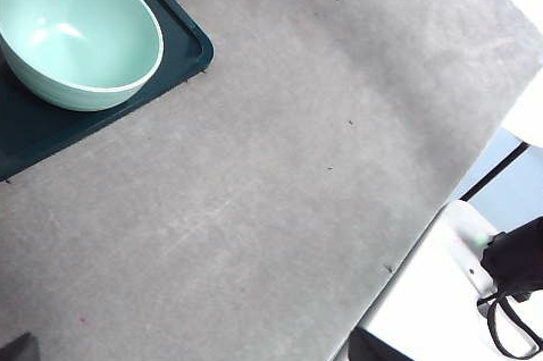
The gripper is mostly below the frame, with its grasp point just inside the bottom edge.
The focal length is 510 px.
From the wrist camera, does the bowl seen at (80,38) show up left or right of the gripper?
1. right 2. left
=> 2
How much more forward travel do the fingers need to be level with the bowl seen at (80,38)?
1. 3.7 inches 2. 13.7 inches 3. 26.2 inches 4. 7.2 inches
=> 2
